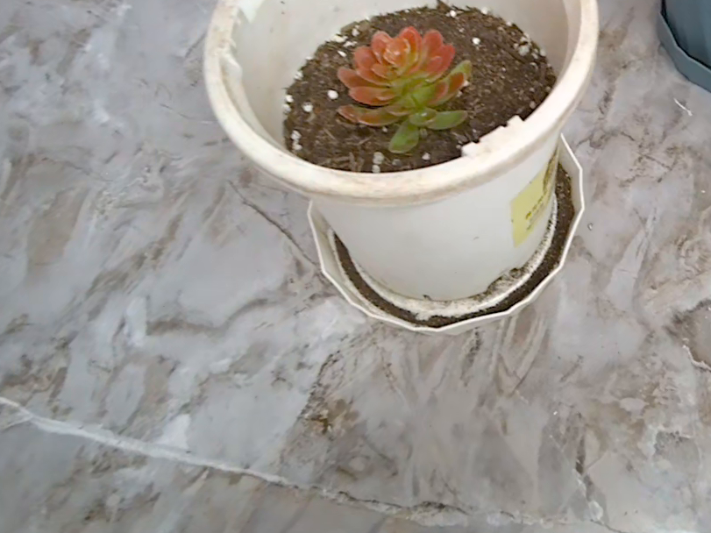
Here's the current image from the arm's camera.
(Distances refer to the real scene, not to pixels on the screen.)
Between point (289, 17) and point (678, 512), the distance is 297 mm.
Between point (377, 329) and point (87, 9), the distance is 355 mm.
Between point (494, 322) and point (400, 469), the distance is 87 mm.
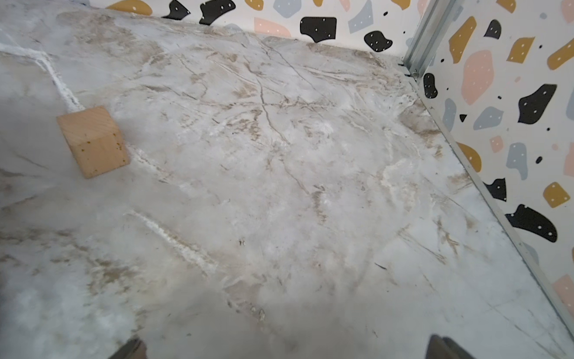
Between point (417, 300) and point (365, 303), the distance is 38 mm.
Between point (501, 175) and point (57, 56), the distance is 482 mm.
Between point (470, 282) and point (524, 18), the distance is 292 mm.
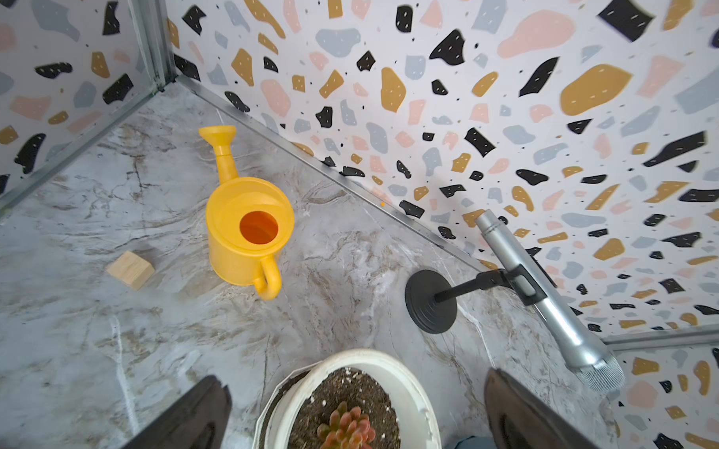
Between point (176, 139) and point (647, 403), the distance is 1106 mm.
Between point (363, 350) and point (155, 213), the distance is 338 mm.
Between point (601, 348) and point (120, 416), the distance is 534 mm.
